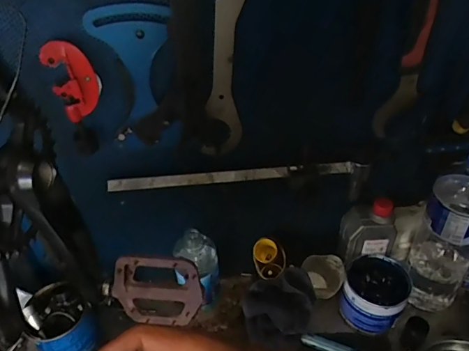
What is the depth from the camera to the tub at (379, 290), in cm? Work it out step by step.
Edge pixels: (375, 254), (375, 335)
True span parallel to the image plane ~ 13.6 cm
Apparent span = 335 - 254 = 81 px
Focal length ~ 400 px
Depth = focal length * true span / apparent span = 400 * 13.6 / 81 = 67.2 cm
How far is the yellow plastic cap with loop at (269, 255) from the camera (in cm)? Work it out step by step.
Edge pixels: (268, 237), (268, 279)
True span parallel to the image plane ~ 7.2 cm
Apparent span = 279 - 237 = 42 px
Depth = focal length * true span / apparent span = 400 * 7.2 / 42 = 68.6 cm
